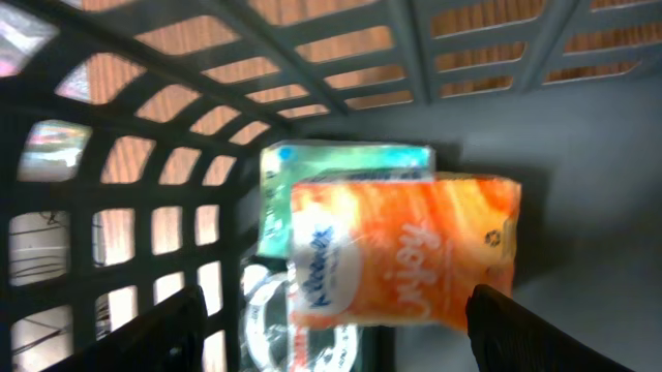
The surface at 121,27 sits 8 cm from the camera.
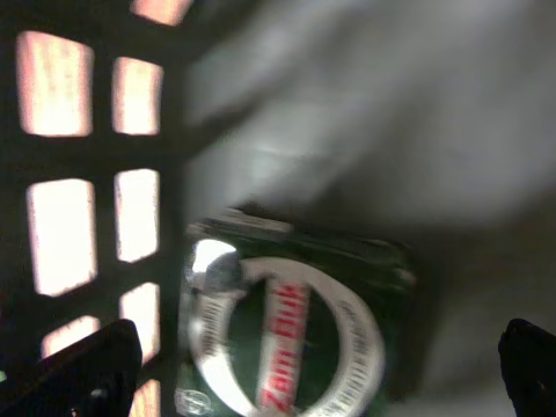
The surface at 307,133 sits 12 cm from the camera.
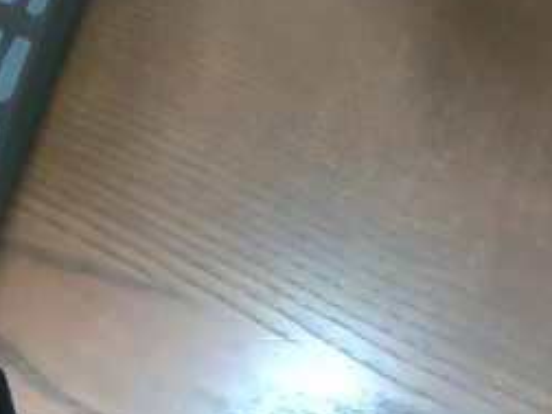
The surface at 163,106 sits 32 cm from the camera.
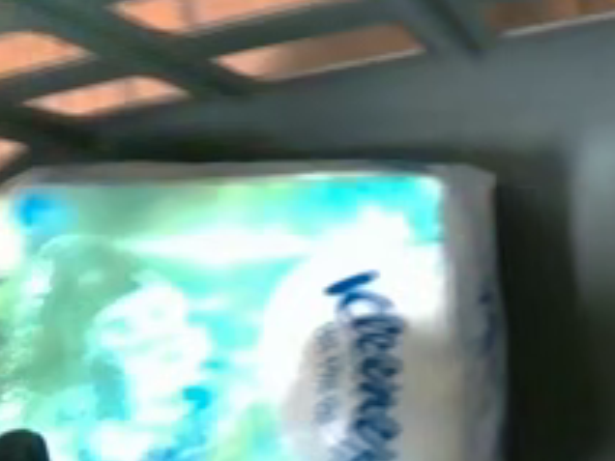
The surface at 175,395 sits 13 cm from the camera.
